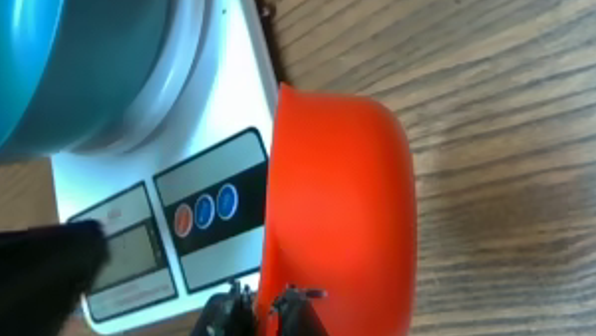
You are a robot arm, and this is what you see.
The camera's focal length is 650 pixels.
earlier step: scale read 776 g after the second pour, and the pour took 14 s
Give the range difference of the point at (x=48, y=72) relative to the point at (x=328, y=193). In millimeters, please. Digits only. 91
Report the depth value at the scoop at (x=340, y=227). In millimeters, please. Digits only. 124
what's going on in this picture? a red, curved plastic-looking item is up close at the gripper, with a white device that looks like a kitchen scale and a teal bowl-like container on a wood-grain surface behind it.
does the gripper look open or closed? it looks mostly closed, with the dark tips at the bottom right up against the red item.
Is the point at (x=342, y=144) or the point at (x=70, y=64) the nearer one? point at (x=342, y=144)
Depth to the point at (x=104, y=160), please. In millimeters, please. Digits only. 319
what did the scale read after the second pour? 776 g
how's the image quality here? it's fairly soft and a bit blurry, but bright enough to make things out.
